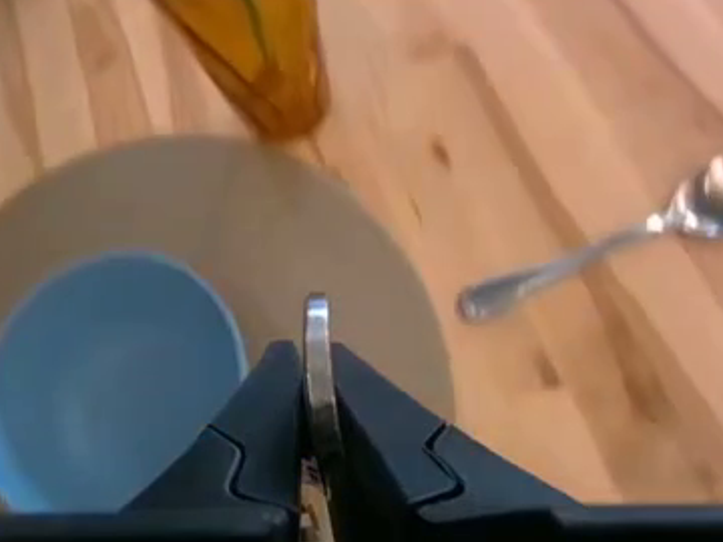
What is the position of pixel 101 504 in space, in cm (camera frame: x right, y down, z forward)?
(-14.3, 12.9, 34.2)

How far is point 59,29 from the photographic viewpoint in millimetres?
498

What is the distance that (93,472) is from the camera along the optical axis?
354mm

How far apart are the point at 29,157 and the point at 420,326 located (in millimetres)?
314

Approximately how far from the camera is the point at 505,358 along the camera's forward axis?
0.371 meters

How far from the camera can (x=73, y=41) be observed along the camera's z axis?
0.492 meters

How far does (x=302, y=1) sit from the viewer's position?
34.2 cm

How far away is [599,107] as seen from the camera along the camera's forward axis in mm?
415

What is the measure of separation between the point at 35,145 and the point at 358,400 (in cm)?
46.4

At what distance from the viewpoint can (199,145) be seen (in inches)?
17.42

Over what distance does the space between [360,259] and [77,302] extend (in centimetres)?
16.8

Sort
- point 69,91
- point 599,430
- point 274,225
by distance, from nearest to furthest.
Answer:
point 599,430
point 274,225
point 69,91

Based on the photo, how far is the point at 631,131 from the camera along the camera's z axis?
40.7cm

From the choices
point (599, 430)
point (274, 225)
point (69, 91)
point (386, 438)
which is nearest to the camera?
point (386, 438)

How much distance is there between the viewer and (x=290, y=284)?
0.400 m

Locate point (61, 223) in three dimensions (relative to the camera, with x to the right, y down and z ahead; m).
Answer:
(-0.212, -0.033, 0.436)

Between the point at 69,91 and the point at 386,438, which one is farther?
the point at 69,91

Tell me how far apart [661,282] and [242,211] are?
244 millimetres

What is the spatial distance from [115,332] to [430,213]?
0.202m

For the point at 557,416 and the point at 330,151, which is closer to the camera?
the point at 557,416

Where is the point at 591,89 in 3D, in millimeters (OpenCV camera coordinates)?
(136, -110, 420)

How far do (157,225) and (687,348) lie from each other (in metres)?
0.316

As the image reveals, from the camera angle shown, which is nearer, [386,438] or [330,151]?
[386,438]
